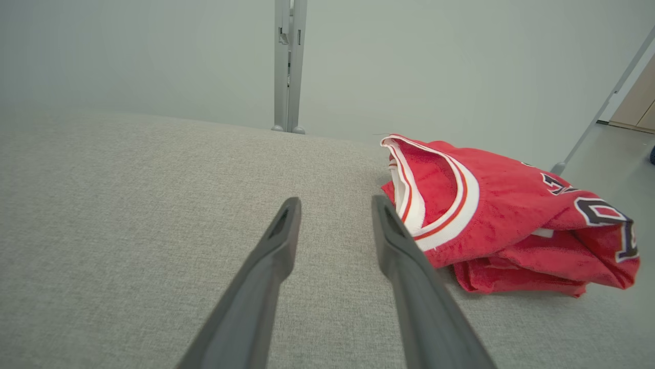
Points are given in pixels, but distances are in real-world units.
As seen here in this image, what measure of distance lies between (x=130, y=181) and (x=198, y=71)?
41.2 cm

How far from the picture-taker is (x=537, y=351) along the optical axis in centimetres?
18.5

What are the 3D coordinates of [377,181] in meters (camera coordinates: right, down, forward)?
(0.068, -0.005, 0.334)

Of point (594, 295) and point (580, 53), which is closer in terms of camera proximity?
point (594, 295)

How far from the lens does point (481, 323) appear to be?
196 mm

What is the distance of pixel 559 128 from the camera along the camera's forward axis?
2.287ft

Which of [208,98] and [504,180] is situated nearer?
[504,180]

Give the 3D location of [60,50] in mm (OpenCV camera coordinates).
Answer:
(-604, -308, 535)

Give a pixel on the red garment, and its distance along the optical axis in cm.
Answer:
[511, 216], 19.2 cm

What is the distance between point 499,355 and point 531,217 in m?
0.104

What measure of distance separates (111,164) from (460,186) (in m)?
0.370

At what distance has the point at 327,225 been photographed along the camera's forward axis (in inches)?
9.87

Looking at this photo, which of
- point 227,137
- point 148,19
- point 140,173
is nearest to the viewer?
point 140,173

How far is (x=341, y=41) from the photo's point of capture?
0.553 meters

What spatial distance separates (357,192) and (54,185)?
324mm

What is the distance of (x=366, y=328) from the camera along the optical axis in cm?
18.1

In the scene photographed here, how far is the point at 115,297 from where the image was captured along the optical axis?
172mm

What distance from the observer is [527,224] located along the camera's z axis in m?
0.184
